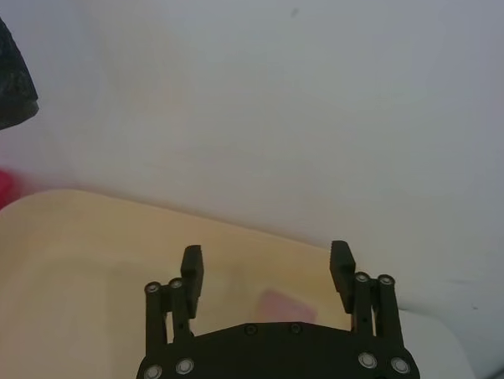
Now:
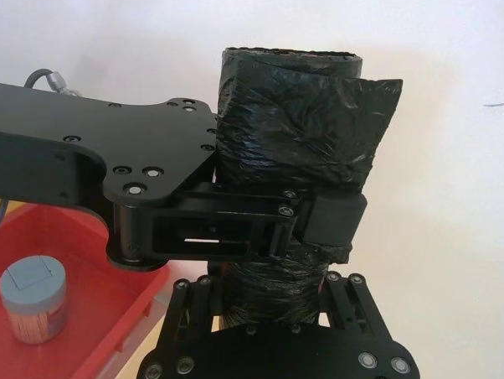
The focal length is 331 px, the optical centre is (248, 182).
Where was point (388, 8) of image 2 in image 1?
out of view
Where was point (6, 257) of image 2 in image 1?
out of view
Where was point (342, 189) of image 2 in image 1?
moved
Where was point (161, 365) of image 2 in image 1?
on the gripper
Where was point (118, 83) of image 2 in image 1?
out of view
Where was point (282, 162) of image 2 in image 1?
moved
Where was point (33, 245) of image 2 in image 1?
out of view
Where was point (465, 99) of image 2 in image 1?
out of view
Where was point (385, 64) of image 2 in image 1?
out of view
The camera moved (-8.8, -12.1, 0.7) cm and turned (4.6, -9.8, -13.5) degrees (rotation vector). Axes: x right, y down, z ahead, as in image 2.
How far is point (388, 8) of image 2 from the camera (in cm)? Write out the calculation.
Same point in image 1: out of view, so can't triangulate
Depth by eye ≈ 18.6 cm
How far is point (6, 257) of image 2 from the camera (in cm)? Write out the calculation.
Same point in image 1: out of view, so can't triangulate
Depth by eye ≈ 34.0 cm
